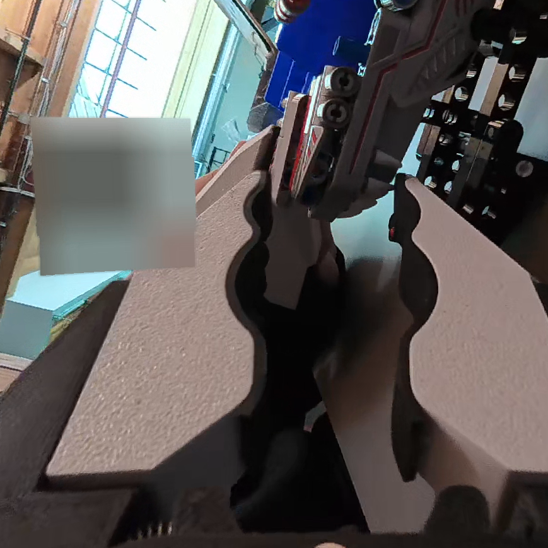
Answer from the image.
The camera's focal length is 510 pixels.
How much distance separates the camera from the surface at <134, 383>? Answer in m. approx. 0.078m
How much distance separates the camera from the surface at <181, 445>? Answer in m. approx. 0.070m
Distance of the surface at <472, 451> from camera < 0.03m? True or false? false
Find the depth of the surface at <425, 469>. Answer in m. approx. 0.076m
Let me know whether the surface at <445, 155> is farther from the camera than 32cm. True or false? false
